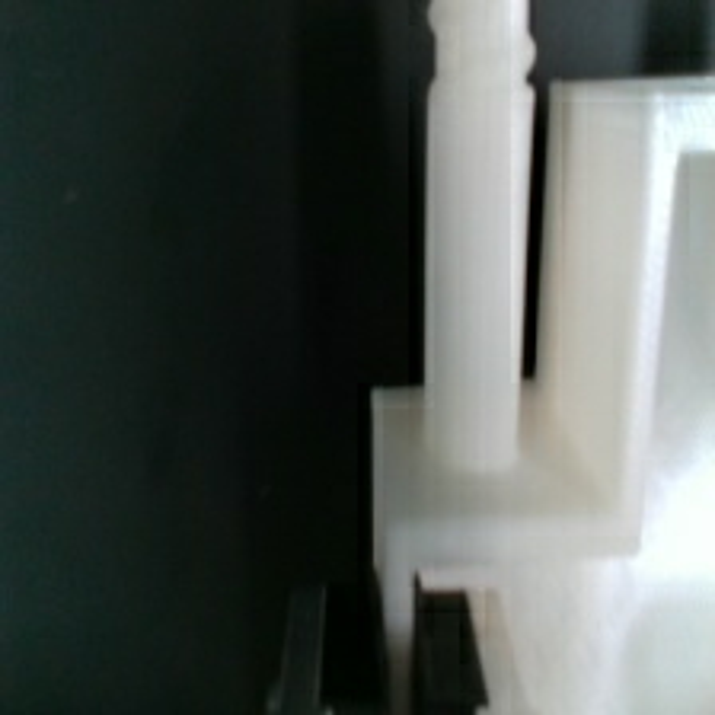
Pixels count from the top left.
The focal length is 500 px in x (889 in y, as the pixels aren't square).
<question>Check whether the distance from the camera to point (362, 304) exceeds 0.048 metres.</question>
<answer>yes</answer>
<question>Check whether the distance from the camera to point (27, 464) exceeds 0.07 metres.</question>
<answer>yes</answer>
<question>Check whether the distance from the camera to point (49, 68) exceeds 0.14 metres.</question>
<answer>no</answer>
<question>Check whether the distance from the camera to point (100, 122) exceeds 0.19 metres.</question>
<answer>no</answer>
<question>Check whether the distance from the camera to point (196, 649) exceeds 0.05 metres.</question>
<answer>yes</answer>
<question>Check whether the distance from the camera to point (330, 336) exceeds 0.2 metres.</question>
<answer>no</answer>
